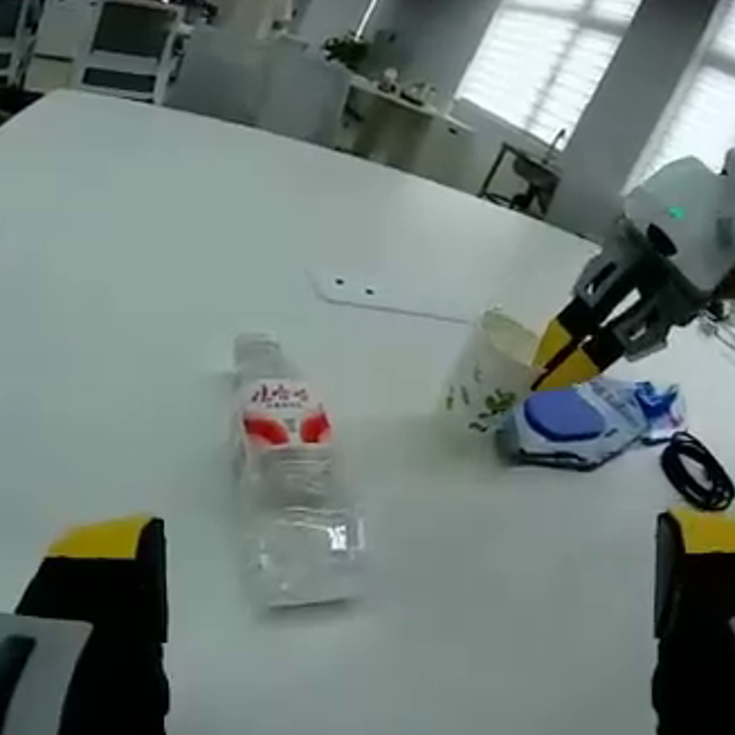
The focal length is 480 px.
If this photo were rotated 180 degrees, which side would the paper cup be on, right or left?
1: right 2: left
=> 2: left
If you faced the camera, which of your ears, left or right, would be farther from the paper cup?
1: left 2: right
=> 2: right
Sorting objects by depth in ascending order, with depth measured from the camera, which comes first, the paper cup or the plastic bottle located at column 300, row 520?
1: the plastic bottle 2: the paper cup
=> 1: the plastic bottle
